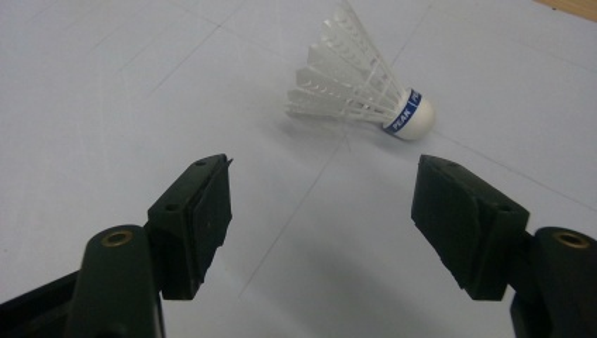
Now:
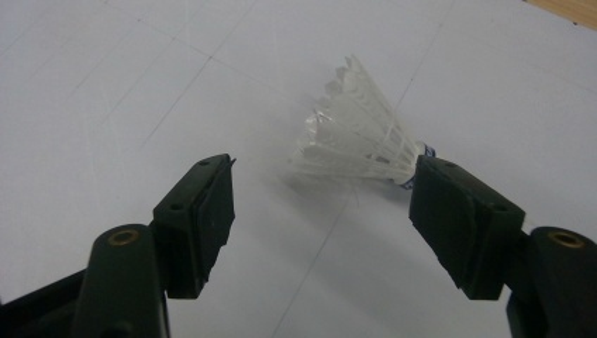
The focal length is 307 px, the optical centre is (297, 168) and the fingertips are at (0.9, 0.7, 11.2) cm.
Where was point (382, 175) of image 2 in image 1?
[369, 120]
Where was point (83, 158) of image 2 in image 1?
[94, 102]
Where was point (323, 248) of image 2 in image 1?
[315, 185]
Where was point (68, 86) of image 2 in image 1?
[88, 45]
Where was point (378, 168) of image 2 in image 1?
[366, 114]
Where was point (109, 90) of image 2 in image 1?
[124, 49]
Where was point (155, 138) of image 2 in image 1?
[163, 87]
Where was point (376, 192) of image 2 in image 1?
[365, 138]
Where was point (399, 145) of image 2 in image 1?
[382, 91]
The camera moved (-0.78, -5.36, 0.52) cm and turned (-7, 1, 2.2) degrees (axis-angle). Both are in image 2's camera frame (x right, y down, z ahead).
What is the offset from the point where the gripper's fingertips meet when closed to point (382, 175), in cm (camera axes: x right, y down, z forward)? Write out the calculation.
In image 1: (369, 120)
Lens distortion: small
Corrected for the turn = (369, 120) rotated by (7, -1, -2.2) degrees = (363, 78)
Parallax in y = 78 - 175 = -97 px
Pixels from centre = 78 - 168 = -90 px
Depth = (focal length * move down - pixels from centre * move ahead) / parallax = (307 * (-5.36) - (-90) * 0.52) / (-97) = (-1645.52 - (-46.8)) / (-97) = -1598.72 / (-97) = 16.5 cm
Right of the camera = (x - centre x) * depth / focal length = (382 - 297) * 16.5 / 307 = 4.6 cm
Down from the camera = (y - centre y) * depth / focal length = (175 - 168) * 16.5 / 307 = 0.4 cm
From the fingertips = (right, down, depth) - fingertips = (4.6, 0.4, 16.5) - (0.9, 0.7, 11.2) = (3.7, -0.3, 5.3) cm
Between the fingers? no
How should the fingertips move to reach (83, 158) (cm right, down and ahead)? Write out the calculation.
In image 1: (94, 102)
Lens distortion: small
Corrected for the turn = (94, 102) rotated by (7, -1, -2.2) degrees = (76, 69)
Parallax in y = 69 - 158 = -89 px
Pixels from centre = 69 - 168 = -99 px
Depth = (focal length * move down - pixels from centre * move ahead) / parallax = (307 * (-5.36) - (-99) * 0.52) / (-89) = (-1645.52 - (-51.48)) / (-89) = -1594.04 / (-89) = 17.9 cm
Right of the camera ≈ -12.6 cm
Down from the camera ≈ -0.6 cm
From the fingertips = (right, down, depth) - fingertips = (-12.6, -0.6, 17.9) - (0.9, 0.7, 11.2) = (-13.5, -1.3, 6.7) cm
Between the fingers? no
